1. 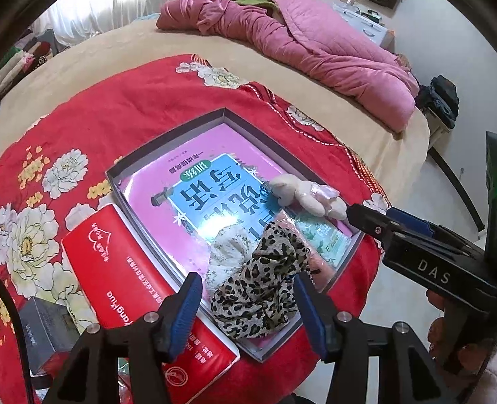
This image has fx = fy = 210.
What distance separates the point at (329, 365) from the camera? Close to 22.9 in.
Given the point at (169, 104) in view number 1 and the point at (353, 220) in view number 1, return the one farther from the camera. My answer is the point at (169, 104) in view number 1.
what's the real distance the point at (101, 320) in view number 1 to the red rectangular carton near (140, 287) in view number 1 Somewhere around 1.8 in.
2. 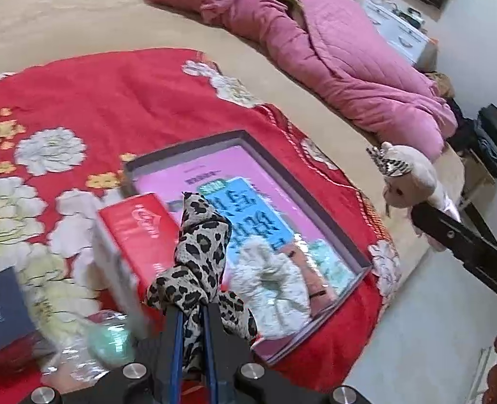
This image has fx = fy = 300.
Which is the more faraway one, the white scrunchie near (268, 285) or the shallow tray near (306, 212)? The shallow tray.
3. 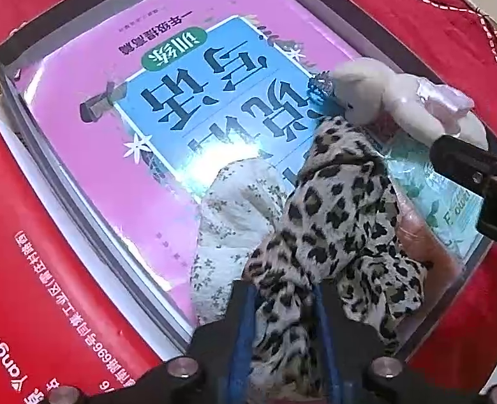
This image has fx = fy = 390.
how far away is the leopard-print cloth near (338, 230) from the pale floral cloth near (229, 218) Around 1.9 in, point to point.
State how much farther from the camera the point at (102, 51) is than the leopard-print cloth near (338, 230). Around 4.3 in deeper.
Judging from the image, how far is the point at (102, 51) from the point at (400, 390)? It's about 10.3 in.
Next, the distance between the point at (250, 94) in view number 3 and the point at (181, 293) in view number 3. I get 5.1 in.
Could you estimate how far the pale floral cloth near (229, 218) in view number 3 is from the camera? The pale floral cloth near (229, 218) in view number 3 sits about 6.3 in away.
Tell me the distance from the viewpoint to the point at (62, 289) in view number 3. Around 4.8 in.
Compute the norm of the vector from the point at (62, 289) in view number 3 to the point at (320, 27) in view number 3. About 9.8 in.
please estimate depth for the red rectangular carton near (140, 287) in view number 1 5.1 in.
